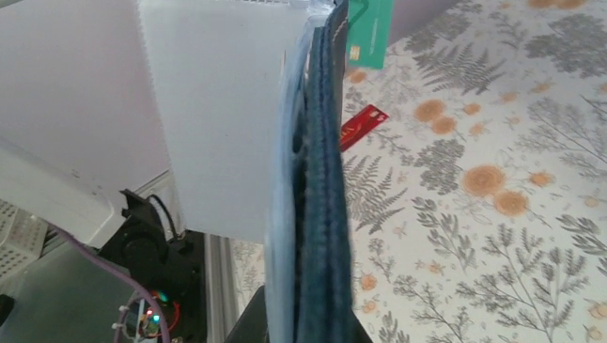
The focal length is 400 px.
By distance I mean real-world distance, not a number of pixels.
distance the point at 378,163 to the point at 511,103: 0.172 m
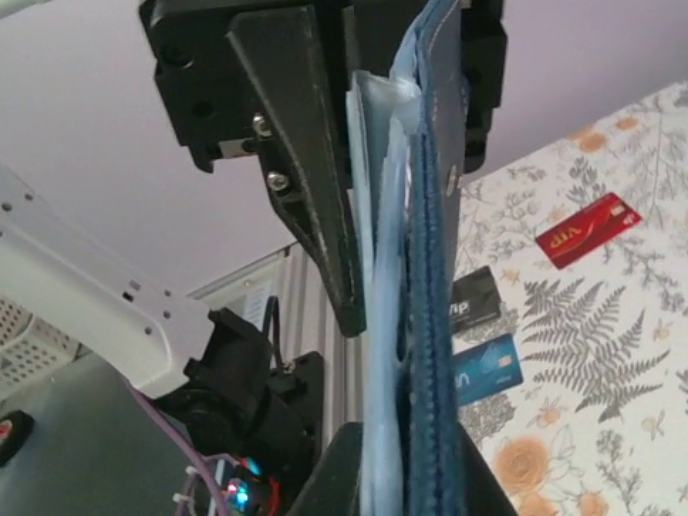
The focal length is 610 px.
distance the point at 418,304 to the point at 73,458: 0.772 m
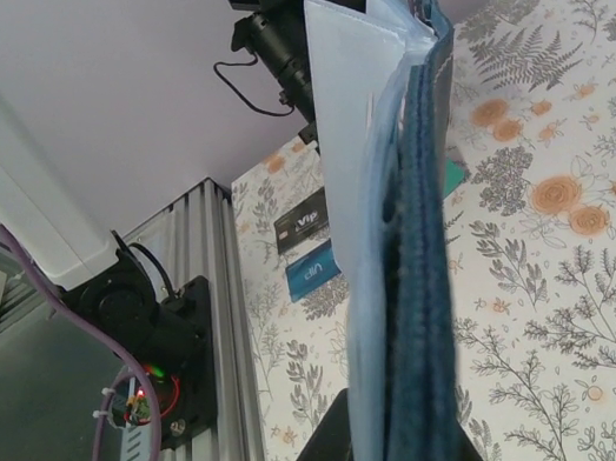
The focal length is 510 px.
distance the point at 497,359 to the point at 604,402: 0.078 m
